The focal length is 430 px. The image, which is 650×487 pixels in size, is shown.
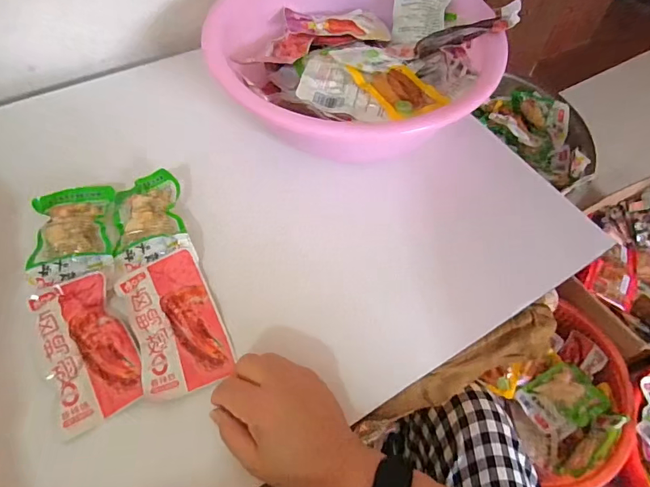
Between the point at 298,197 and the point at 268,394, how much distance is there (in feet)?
0.826

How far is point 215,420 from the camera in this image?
36.1 centimetres

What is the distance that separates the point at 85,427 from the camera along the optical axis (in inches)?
14.41

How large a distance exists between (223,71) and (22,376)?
0.345 meters

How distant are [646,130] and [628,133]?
0.070m

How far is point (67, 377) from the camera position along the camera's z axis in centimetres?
38.1

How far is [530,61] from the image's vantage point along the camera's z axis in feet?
4.399

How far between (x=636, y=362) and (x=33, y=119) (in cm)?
101.3

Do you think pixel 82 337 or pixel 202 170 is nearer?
pixel 82 337

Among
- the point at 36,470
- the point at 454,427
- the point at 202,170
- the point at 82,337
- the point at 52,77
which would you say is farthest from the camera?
the point at 52,77

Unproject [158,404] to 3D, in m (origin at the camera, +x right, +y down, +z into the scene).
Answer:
(-0.141, 0.136, 0.375)

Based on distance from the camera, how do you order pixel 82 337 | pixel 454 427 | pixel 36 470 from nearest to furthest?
pixel 36 470 < pixel 82 337 < pixel 454 427

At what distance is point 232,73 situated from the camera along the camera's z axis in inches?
18.10

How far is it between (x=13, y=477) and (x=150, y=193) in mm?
269

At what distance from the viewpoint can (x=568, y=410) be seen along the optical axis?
780 mm

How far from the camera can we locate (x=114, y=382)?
38.2 cm

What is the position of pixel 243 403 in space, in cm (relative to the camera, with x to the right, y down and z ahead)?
(-6.2, 12.2, 33.6)

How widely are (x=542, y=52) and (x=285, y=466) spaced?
146.9 centimetres

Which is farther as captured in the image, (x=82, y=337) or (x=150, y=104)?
(x=150, y=104)

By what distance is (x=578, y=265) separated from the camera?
0.459 m

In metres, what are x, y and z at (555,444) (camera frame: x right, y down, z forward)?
(0.407, 0.354, 0.772)

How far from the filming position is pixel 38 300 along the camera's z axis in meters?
0.402

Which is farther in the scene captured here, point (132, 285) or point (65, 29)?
point (65, 29)
